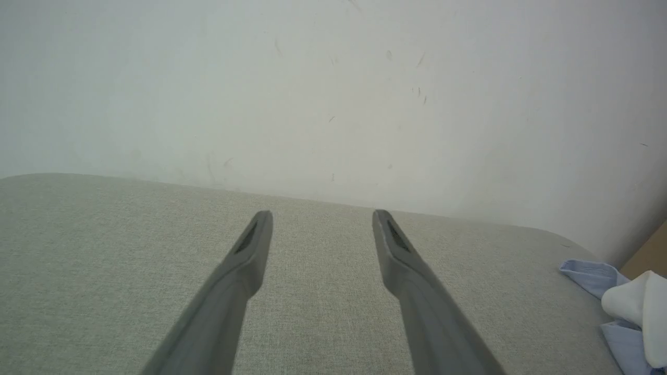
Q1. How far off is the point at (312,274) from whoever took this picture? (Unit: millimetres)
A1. 267

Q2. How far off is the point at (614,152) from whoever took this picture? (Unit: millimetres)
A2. 643

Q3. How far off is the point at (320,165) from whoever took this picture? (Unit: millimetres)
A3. 569

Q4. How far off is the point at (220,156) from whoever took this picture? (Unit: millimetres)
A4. 538

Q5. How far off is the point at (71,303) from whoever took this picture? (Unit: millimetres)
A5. 193

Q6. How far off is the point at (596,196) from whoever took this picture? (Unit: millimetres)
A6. 705

